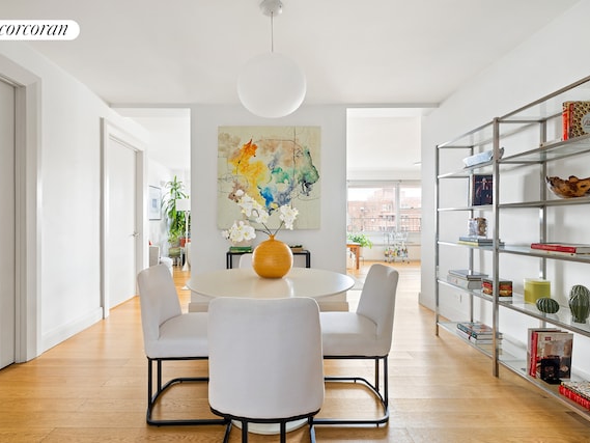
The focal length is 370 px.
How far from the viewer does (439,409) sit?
2004 mm

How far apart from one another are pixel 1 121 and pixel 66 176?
73 cm

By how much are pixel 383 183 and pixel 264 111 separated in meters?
8.07

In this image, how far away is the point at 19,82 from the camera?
8.66 feet

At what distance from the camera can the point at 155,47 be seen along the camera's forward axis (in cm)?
279

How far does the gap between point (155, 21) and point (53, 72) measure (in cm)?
124

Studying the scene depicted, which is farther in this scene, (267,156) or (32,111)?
(267,156)

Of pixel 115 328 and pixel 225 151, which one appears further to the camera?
pixel 225 151

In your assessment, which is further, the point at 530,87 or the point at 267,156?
the point at 267,156

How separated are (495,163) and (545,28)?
98 centimetres

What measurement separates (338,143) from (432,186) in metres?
1.18

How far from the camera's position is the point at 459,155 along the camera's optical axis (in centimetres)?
359

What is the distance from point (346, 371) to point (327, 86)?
2605 millimetres

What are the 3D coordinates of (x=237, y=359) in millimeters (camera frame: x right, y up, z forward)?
(-195, -472, 1263)

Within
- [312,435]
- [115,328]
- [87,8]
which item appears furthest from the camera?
[115,328]

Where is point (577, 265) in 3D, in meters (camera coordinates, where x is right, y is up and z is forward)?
(1.68, -0.26, 2.18)

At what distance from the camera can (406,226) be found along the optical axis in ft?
32.2

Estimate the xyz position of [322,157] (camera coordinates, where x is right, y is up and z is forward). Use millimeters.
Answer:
(319, 731, 4177)

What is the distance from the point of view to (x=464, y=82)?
3489 millimetres

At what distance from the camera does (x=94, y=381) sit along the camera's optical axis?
2.36 metres

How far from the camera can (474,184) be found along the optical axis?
286cm

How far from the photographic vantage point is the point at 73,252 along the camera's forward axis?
334 centimetres

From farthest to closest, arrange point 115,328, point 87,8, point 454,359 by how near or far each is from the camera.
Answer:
point 115,328
point 454,359
point 87,8
